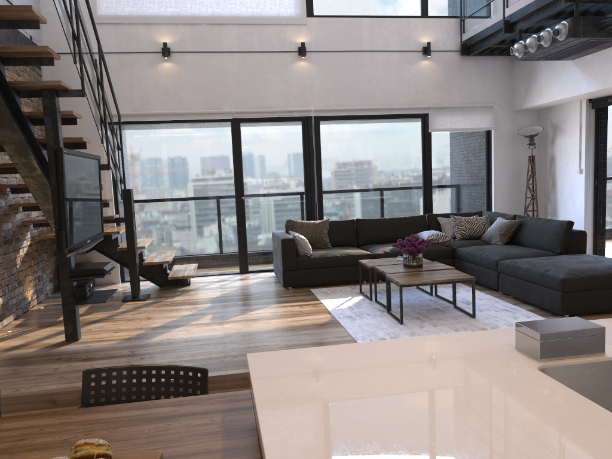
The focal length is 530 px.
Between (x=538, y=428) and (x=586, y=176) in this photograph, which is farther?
(x=586, y=176)

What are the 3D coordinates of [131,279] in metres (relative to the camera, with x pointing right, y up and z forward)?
(-1.90, -0.45, 5.75)

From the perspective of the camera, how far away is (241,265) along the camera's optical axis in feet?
23.3

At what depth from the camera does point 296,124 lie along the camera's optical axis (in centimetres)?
706

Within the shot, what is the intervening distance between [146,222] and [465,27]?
497cm

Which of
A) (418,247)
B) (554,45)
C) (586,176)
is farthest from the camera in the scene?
(586,176)

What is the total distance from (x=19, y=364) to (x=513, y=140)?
663cm

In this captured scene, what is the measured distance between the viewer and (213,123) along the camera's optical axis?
270 inches

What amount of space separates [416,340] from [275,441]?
0.74 metres

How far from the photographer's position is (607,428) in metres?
1.07

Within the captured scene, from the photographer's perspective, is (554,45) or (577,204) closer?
(554,45)

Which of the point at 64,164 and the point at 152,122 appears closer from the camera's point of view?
the point at 64,164

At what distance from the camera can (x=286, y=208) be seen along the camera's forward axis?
7.15 metres

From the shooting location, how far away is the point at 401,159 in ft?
24.1

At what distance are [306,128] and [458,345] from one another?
5.74 meters

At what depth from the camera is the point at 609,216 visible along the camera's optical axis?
9.15 m

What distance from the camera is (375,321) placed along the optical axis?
4485 millimetres

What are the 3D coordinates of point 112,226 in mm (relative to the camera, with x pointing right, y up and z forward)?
(-2419, 135, 6609)

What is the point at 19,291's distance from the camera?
5260 millimetres

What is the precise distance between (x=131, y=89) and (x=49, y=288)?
2.60 m

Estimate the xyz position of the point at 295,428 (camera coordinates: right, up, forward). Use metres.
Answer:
(-0.02, -0.40, 1.13)

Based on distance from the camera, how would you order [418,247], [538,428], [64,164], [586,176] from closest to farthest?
[538,428]
[64,164]
[418,247]
[586,176]

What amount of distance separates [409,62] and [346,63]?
878 mm
